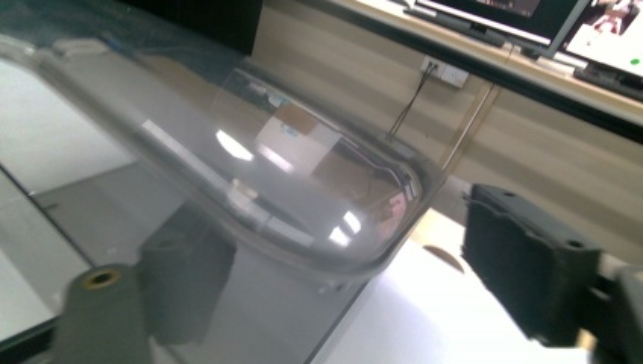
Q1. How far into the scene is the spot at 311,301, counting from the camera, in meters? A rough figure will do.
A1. Close to 0.22 meters.

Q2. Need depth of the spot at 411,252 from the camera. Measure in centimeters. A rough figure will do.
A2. It's about 29 centimeters away.

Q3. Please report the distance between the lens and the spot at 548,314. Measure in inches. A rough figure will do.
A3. The depth is 3 inches.

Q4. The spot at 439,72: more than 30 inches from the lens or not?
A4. Yes

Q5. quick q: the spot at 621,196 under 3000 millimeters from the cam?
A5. Yes

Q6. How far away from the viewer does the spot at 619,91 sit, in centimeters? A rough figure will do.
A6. I'd estimate 113 centimeters.

